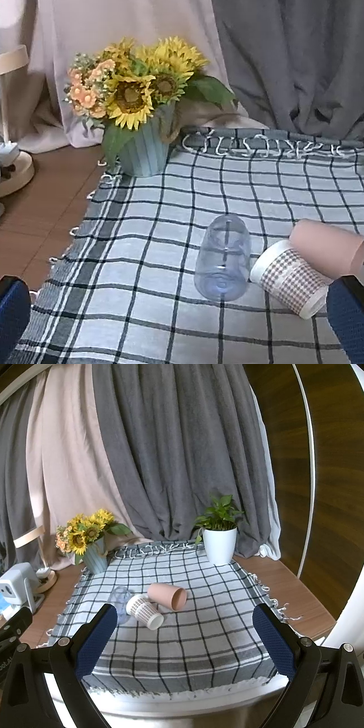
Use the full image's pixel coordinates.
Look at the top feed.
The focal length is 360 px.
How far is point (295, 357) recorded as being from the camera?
37.2 cm

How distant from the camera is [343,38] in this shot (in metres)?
0.636

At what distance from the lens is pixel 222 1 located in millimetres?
704

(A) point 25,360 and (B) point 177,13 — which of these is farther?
(B) point 177,13

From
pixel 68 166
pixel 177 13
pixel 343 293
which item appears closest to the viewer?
pixel 343 293

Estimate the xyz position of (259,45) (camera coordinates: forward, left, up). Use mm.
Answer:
(703, -163, 285)

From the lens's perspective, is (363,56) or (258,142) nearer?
(363,56)

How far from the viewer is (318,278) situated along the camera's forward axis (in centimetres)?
41.6

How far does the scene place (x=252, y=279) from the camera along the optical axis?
0.489m

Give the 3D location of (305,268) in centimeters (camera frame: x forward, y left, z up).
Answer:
(42.6, -15.4, -10.8)

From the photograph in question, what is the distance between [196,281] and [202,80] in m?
0.414

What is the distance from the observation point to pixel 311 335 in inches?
15.75

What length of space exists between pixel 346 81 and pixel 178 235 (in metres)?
0.467

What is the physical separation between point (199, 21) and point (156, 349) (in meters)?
0.628

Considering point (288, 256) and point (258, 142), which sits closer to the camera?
point (288, 256)

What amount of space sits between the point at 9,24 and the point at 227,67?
1.738 feet

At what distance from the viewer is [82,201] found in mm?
678

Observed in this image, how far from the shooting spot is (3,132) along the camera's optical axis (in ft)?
2.636

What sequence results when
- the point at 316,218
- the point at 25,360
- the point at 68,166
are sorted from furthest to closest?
the point at 68,166
the point at 316,218
the point at 25,360

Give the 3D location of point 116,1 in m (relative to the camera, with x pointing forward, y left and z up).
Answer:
(0.688, 0.138, 0.381)

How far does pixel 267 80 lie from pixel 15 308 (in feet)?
2.442

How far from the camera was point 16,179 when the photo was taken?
70.1 centimetres

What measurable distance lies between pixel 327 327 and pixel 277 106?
51.7 cm
